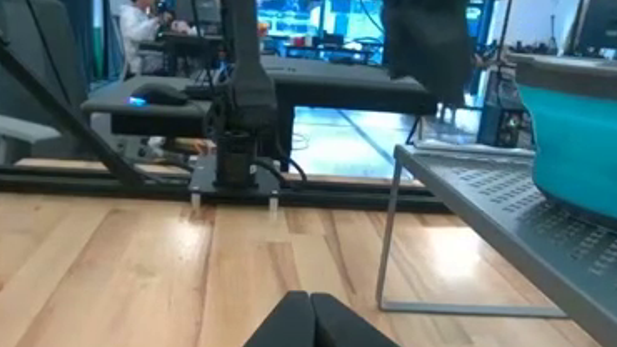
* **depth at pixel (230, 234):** 25.5 inches.
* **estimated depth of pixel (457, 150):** 18.2 inches.
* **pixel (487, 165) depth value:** 16.9 inches.
